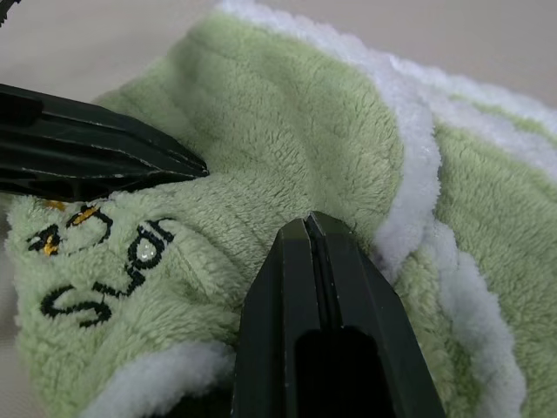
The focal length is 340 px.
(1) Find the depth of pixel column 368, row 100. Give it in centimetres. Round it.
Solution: around 9 centimetres
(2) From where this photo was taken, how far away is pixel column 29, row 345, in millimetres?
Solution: around 73 millimetres
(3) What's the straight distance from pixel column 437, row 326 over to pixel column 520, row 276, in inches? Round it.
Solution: around 1 inch
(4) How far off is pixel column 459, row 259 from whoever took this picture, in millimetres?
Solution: around 79 millimetres
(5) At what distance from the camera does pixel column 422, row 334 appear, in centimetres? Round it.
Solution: around 7 centimetres
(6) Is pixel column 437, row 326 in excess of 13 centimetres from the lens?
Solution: no
